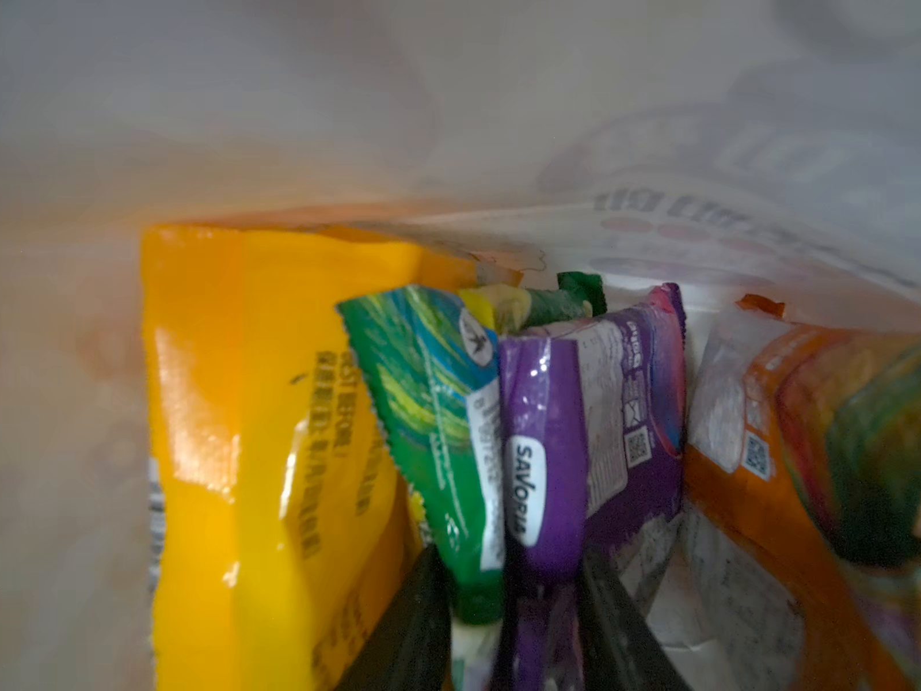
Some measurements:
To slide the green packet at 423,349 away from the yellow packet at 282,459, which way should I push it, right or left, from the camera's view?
right
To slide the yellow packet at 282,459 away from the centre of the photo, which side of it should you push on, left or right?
right
